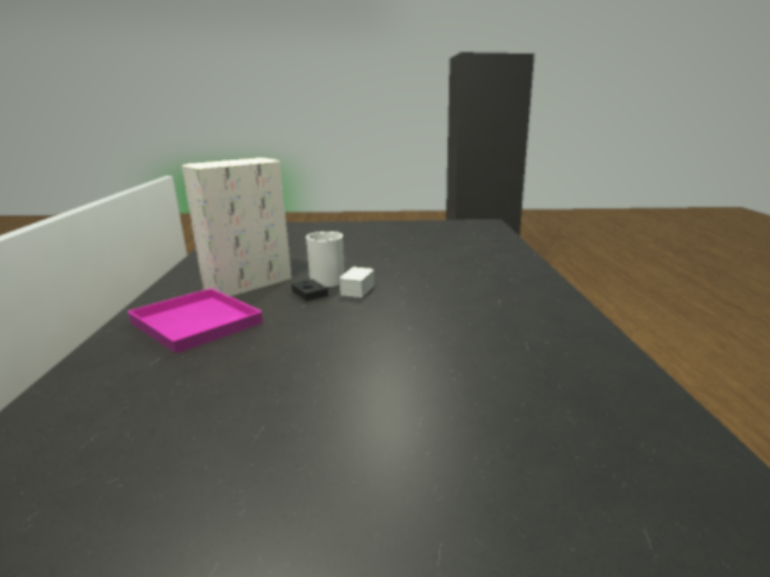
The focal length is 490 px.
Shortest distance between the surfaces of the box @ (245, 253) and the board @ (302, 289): 67mm
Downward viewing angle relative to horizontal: 21 deg
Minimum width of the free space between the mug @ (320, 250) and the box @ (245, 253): 45mm
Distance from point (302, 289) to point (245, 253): 139mm
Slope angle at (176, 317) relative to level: 0 deg
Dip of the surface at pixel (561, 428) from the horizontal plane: 0 deg
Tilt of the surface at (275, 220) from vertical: 0 deg
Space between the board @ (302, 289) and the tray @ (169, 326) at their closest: 110mm
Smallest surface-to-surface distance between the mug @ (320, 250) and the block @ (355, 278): 26mm
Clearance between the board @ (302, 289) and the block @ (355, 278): 24mm
